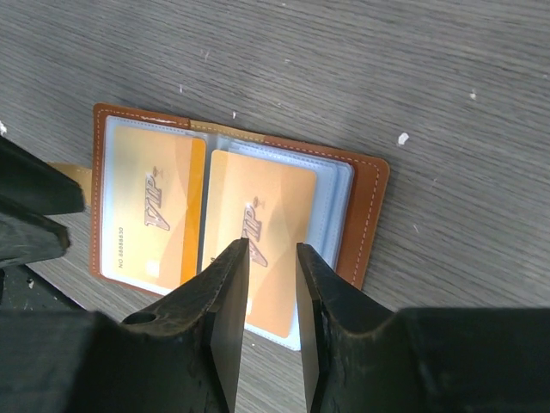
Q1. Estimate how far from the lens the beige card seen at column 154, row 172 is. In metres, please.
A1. About 0.196 metres.

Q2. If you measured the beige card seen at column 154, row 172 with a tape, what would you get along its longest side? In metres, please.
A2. Around 0.088 metres long.

